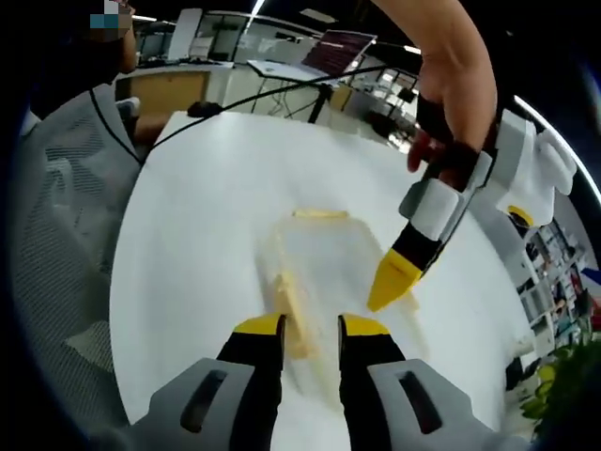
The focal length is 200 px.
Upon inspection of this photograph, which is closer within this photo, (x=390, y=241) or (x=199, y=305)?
(x=199, y=305)

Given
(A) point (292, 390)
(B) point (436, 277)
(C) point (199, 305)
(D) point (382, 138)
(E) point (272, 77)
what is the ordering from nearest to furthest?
(A) point (292, 390) < (C) point (199, 305) < (B) point (436, 277) < (E) point (272, 77) < (D) point (382, 138)

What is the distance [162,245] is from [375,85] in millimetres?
5950

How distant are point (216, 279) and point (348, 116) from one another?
5.22 meters

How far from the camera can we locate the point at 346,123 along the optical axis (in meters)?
3.72

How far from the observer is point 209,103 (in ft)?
1.34

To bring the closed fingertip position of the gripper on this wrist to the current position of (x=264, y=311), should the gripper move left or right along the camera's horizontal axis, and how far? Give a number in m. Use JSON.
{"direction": "left", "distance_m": 0.055}

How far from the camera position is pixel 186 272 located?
0.17 meters

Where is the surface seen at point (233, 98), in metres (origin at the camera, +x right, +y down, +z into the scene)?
(-1.034, -1.768, 2.140)

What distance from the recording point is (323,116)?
3493mm

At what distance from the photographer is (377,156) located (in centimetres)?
60.9

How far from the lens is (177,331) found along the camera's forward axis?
0.433 feet

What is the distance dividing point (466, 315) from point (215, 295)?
1.405ft

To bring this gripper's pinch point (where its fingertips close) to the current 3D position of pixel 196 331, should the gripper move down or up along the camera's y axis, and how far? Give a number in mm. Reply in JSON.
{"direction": "down", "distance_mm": 37}

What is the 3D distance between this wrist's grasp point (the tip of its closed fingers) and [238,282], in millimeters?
103

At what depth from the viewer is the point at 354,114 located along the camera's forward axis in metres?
4.44

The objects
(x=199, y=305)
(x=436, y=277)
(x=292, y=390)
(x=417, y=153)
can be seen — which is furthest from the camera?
(x=436, y=277)

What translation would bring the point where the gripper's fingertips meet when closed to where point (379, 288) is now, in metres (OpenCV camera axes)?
(0.039, -0.012, 0.005)

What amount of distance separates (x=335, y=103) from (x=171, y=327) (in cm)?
540.2

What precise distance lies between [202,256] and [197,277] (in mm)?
25

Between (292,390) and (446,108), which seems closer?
(446,108)

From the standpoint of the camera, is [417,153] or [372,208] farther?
[372,208]

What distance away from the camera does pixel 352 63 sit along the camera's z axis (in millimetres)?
460

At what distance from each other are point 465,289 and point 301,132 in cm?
57.0

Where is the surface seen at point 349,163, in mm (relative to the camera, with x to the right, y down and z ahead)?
(102, -165, 477)

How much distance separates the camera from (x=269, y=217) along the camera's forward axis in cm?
26.0

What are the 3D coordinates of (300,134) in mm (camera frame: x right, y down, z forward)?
(-25, -249, 489)
